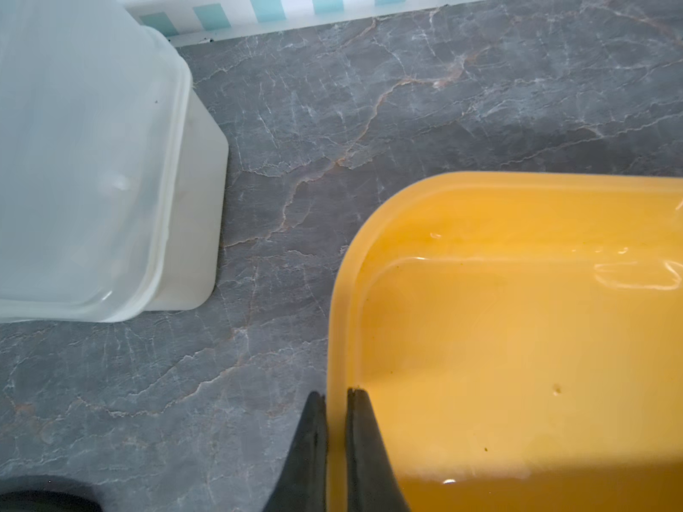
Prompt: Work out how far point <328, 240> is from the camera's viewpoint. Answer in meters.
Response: ~0.212 m.

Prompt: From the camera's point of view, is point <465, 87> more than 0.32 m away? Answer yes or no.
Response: No.

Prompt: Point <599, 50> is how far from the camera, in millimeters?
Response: ~218 mm.

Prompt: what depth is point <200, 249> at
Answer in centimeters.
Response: ~18.8 cm.

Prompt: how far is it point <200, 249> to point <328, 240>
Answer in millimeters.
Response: ~87 mm.

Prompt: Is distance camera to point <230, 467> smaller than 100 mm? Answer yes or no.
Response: No.

